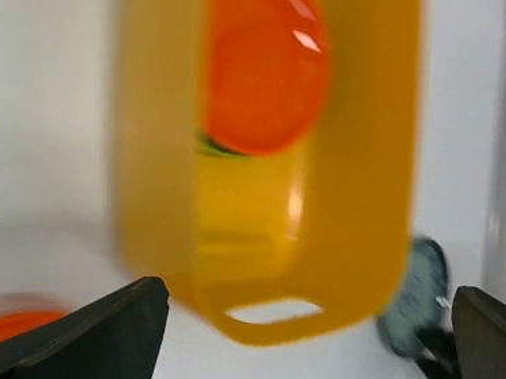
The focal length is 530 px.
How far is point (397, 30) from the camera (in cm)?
43.0
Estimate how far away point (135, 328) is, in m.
0.13
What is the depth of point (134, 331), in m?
0.13
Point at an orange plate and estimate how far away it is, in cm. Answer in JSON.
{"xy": [269, 76], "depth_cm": 39.3}
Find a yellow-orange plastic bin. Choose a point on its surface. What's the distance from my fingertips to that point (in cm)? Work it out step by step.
Where the fingertips would meet: pixel (306, 292), depth ≈ 14.9 cm
Yellow-orange plastic bin: pixel (308, 221), depth ≈ 49.3 cm
Ahead = object depth − fingertip depth = 49.3 − 14.9 = 34.4 cm
Right of the fingertips ≈ -1.2 cm
Down from the fingertips ≈ -2.7 cm
Distance = √(ahead² + right² + down²) = √(34.4² + (-1.2)² + (-2.7)²) = 34.5 cm
